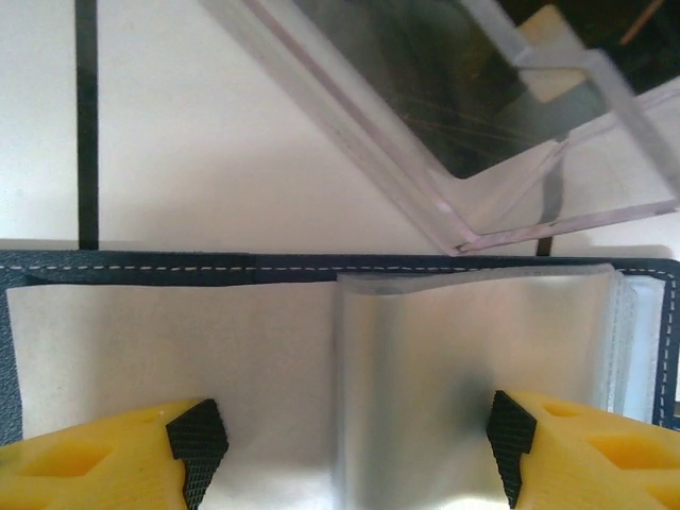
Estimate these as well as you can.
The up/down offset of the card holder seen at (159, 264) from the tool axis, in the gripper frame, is 3.3 centimetres up.
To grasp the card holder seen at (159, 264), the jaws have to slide left.
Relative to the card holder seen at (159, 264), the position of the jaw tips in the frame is lower.
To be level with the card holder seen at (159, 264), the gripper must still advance 0.8 centimetres.
